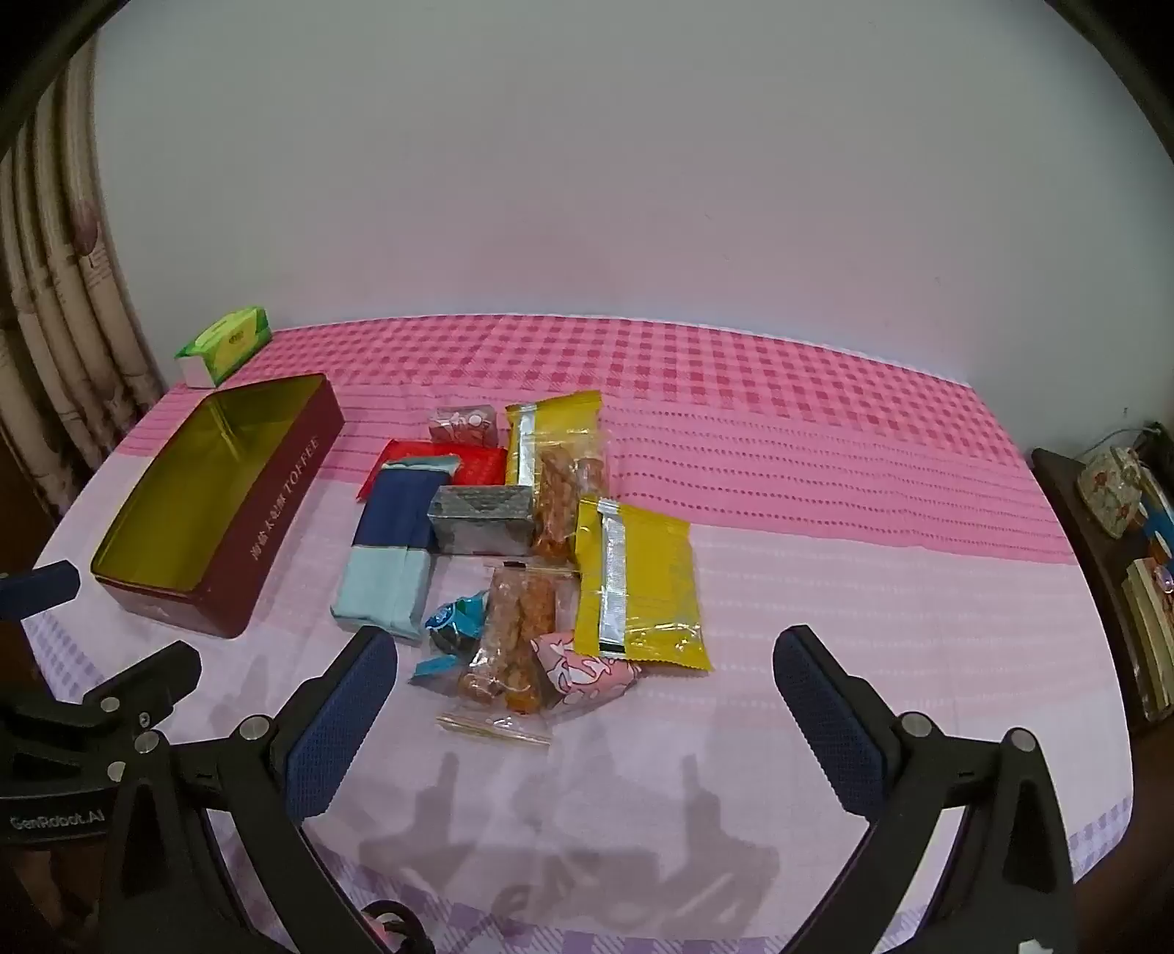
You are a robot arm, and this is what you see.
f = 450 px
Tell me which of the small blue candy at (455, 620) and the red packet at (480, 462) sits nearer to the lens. the small blue candy
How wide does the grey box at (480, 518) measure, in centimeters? approx. 4.0 centimeters
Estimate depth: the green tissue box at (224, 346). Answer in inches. approx. 17.3 inches
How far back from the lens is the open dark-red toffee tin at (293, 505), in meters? approx. 0.287 meters
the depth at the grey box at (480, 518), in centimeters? approx. 24.1 centimeters
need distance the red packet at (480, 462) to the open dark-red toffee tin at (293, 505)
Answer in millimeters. approx. 149 millimeters
